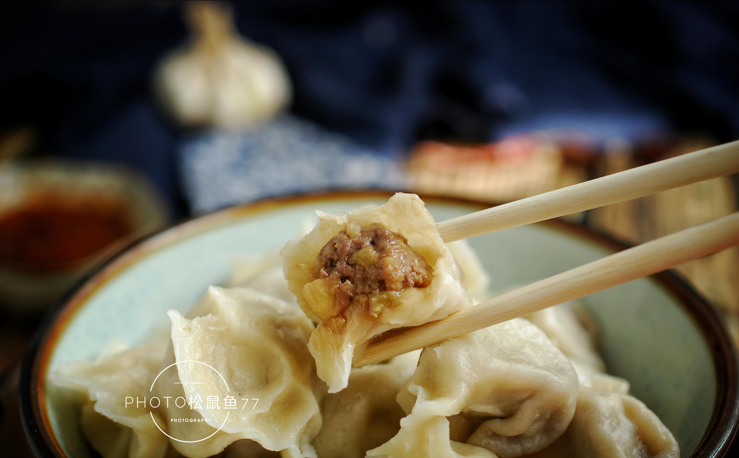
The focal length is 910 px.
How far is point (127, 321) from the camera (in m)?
0.275
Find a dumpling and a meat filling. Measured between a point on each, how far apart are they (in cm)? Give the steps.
Dumpling: at (371, 279), depth ≈ 20.9 cm
Meat filling: at (370, 264), depth ≈ 20.9 cm
Gap in the image plane ≈ 0.3 cm
Depth gap = 20.9 − 20.9 = 0.0 cm
Distance = √(gap in the image plane² + depth gap²) = √(0.3² + 0.0²) = 0.3 cm
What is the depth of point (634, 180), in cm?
21.0
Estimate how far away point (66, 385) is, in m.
0.235
